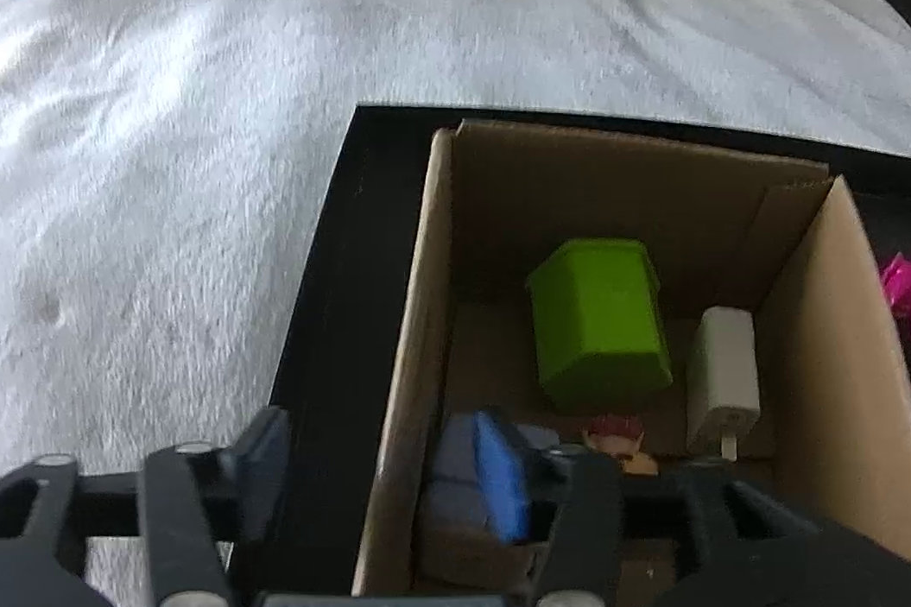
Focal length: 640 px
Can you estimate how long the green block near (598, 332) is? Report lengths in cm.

approximately 6.2 cm

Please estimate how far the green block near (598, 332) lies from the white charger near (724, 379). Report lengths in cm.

approximately 5.0 cm

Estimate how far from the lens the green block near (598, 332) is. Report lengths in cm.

approximately 20.1 cm

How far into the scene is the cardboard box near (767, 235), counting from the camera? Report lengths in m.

approximately 0.210 m

